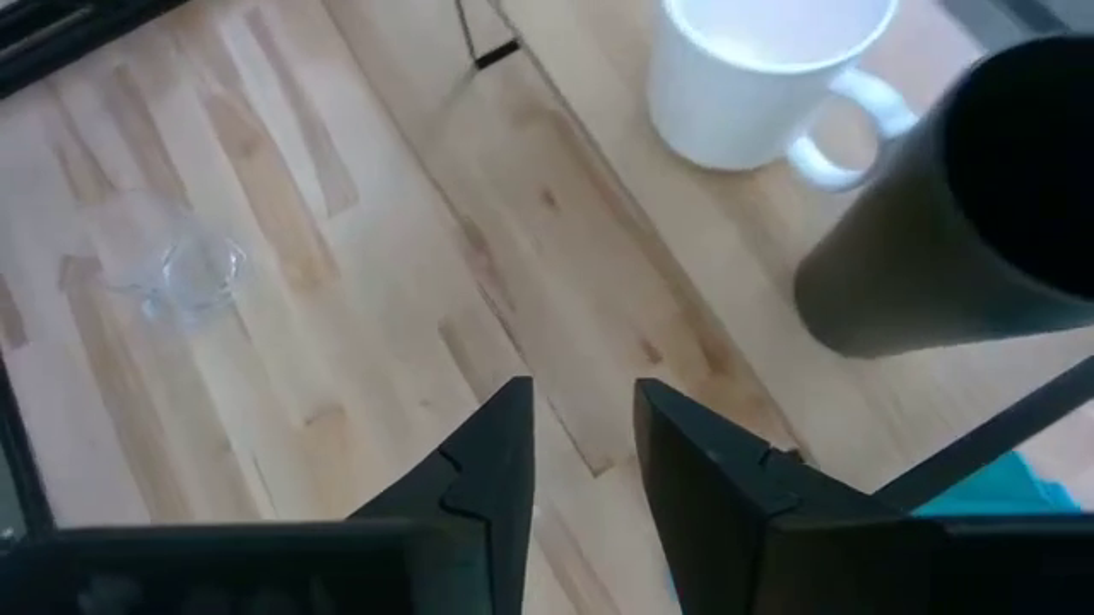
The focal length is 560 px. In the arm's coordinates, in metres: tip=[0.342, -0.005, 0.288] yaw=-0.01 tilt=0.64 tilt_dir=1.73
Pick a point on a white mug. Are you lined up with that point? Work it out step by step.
White mug: at (742, 60)
Where the gripper would land, going straight down: (612, 443)
Gap right in the image ≈ 0.052 m
Gap up in the image ≈ 0.127 m
Image right, in the arm's axes = (cos(yaw), sin(yaw)) = (cos(-0.01), sin(-0.01)) = (1.000, -0.010)
Image up, in the arm's axes = (-sin(yaw), cos(yaw)) = (0.010, 1.000)
Move = gap right · image right + gap up · image up = 0.052 · (1.000, -0.010) + 0.127 · (0.010, 1.000) = (0.053, 0.126) m
New position = tip + move = (0.342, -0.005) + (0.053, 0.126) = (0.395, 0.121) m
Length of the move = √(0.053² + 0.126²) = 0.137 m
Lined up (within 0.02 m)? 0.137 ≥ 0.02, so no
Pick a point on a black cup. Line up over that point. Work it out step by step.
Black cup: at (951, 263)
Where the gripper would land, going straight down: (612, 443)
Gap right in the image ≈ 0.091 m
Gap up in the image ≈ 0.038 m
Image right, in the arm's axes = (cos(yaw), sin(yaw)) = (cos(-0.01), sin(-0.01)) = (1.000, -0.010)
Image up, in the arm's axes = (-sin(yaw), cos(yaw)) = (0.010, 1.000)
Move = gap right · image right + gap up · image up = 0.091 · (1.000, -0.010) + 0.038 · (0.010, 1.000) = (0.091, 0.037) m
New position = tip + move = (0.342, -0.005) + (0.091, 0.037) = (0.433, 0.032) m
Length of the move = √(0.091² + 0.037²) = 0.098 m
Lined up already (within 0.02 m)? 0.098 ≥ 0.02, so no
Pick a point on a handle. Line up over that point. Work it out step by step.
Handle: at (857, 84)
Where the gripper would land, going straight down: (612, 443)
Gap right in the image ≈ 0.094 m
Gap up in the image ≈ 0.121 m
Image right, in the arm's axes = (cos(yaw), sin(yaw)) = (cos(-0.01), sin(-0.01)) = (1.000, -0.010)
Image up, in the arm's axes = (-sin(yaw), cos(yaw)) = (0.010, 1.000)
Move = gap right · image right + gap up · image up = 0.094 · (1.000, -0.010) + 0.121 · (0.010, 1.000) = (0.095, 0.120) m
New position = tip + move = (0.342, -0.005) + (0.095, 0.120) = (0.437, 0.115) m
Length of the move = √(0.095² + 0.120²) = 0.153 m
Lined up already (within 0.02 m)? 0.153 ≥ 0.02, so no
